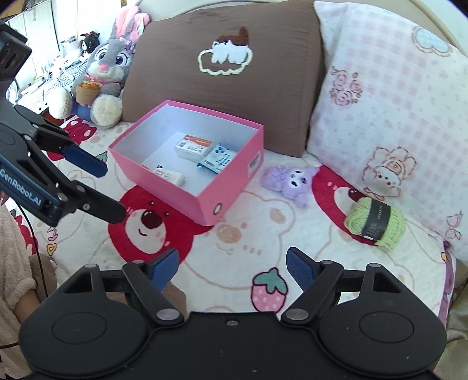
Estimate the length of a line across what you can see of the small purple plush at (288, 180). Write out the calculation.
Actual span ≈ 10.1 cm
Opposite edges: (264, 172), (310, 188)
Apparent span = √((310 − 264)² + (188 − 172)²) = 49 px
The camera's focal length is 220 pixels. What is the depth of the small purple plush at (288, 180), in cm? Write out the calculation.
Distance from the camera = focal length × actual span ÷ apparent span = 220 × 10.1 ÷ 49 = 45.3 cm
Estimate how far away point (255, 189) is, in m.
0.458
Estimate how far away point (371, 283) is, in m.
0.068
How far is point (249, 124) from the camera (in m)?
0.425
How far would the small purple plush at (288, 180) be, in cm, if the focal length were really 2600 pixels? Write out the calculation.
Distance from the camera = focal length × actual span ÷ apparent span = 2600 × 10.1 ÷ 49 = 535.9 cm
